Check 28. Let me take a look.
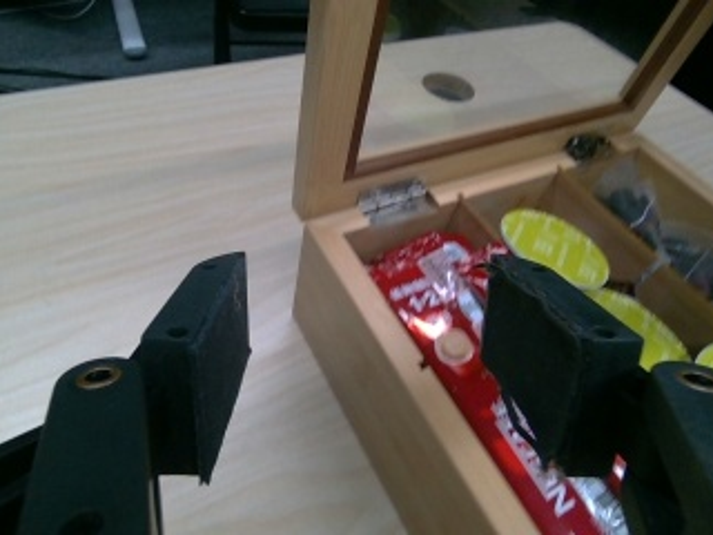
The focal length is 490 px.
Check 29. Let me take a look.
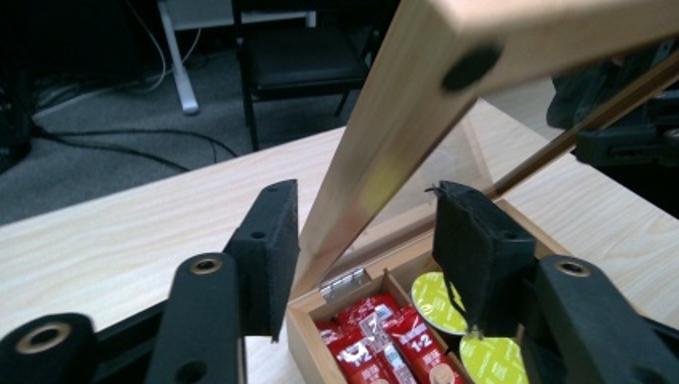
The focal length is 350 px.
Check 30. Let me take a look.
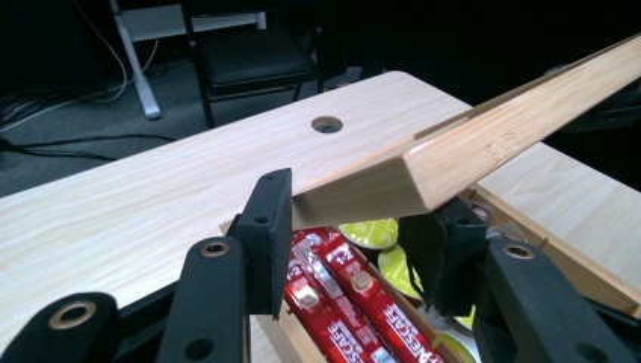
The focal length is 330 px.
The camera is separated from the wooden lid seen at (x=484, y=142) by 7.9 centimetres.
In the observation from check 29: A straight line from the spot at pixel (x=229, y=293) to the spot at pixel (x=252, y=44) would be 131.5 centimetres long.
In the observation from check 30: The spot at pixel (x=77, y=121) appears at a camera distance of 160.0 centimetres.
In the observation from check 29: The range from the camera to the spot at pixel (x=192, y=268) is 6.8 centimetres.
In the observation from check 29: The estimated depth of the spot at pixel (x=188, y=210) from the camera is 39.5 centimetres.
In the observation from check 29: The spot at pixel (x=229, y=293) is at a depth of 6.1 centimetres.
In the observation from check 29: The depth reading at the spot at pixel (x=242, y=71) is 107.3 centimetres.
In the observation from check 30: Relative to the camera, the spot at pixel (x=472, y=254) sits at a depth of 7.5 centimetres.
